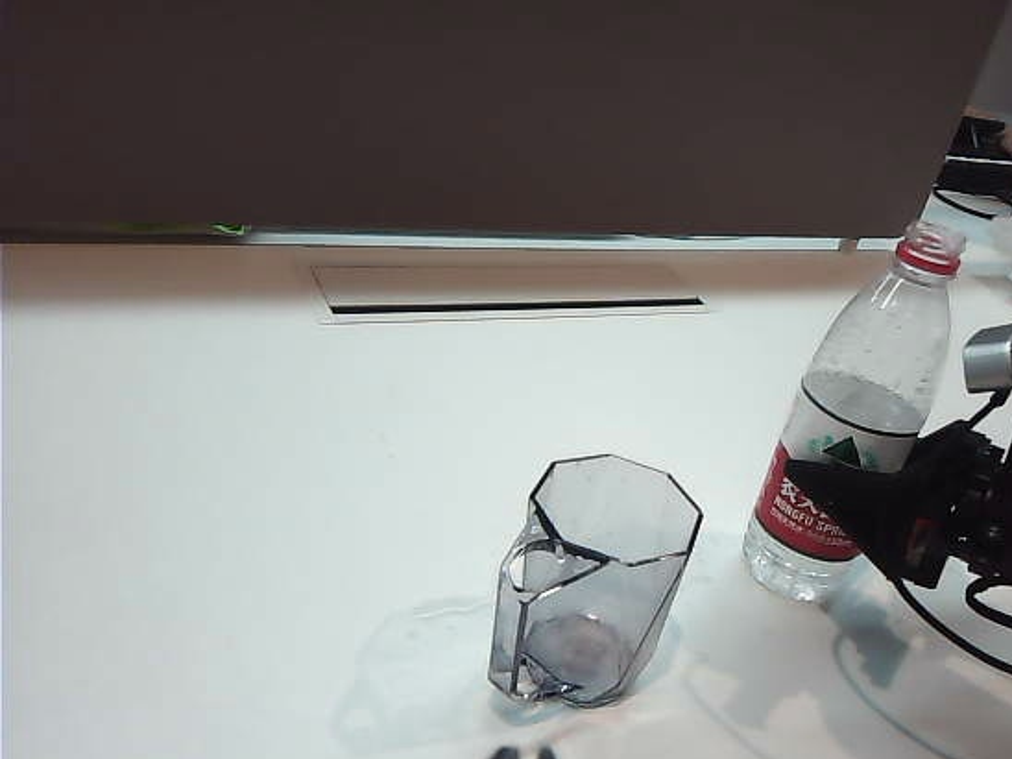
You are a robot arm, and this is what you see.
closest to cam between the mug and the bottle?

mug

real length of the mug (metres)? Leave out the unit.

0.122

